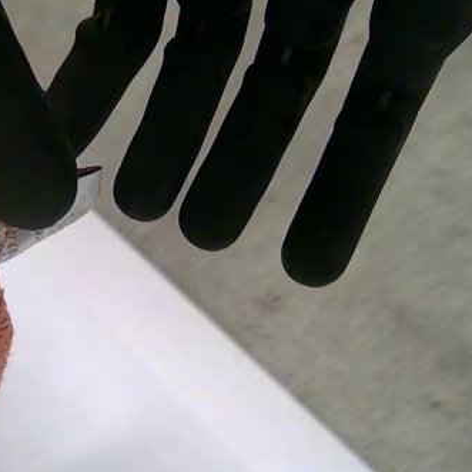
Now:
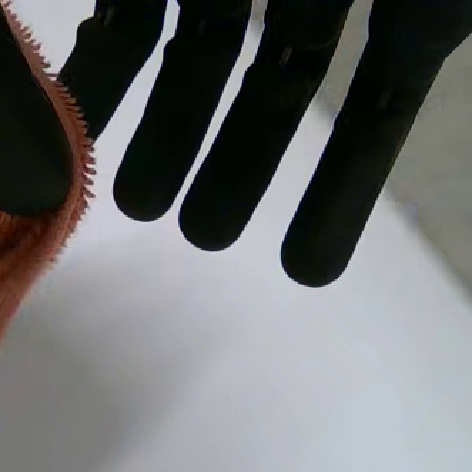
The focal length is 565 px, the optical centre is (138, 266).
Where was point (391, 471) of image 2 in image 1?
out of view
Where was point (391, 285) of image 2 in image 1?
[287, 470]
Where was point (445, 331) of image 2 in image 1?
out of view
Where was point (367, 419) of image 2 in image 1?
out of view
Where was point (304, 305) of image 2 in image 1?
out of view
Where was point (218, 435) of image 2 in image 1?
out of view
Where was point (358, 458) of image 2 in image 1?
out of view
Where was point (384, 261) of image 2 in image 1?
[277, 446]
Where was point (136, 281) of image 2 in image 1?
out of view
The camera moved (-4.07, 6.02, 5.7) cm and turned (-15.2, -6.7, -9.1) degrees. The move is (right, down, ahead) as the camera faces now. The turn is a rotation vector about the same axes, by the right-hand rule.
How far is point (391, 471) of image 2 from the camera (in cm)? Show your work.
Same point in image 1: out of view, so can't triangulate
Depth by eye: about 36.6 cm
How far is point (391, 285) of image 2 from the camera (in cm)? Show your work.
Same point in image 1: (287, 470)
Lens distortion: small
Without the rotation = (287, 470) rotated by (15.2, 6.7, 9.1) degrees = (326, 342)
Disparity in x = 326 - 391 = -65 px
Pixels from centre = 326 - 138 = 188 px
Depth = (focal length * move right - pixels from centre * move ahead) / disparity = (565 * (-4.07) - 188 * 5.7) / (-65) = (-2299.55 - 1071.6) / (-65) = -3371.15 / (-65) = 51.9 cm
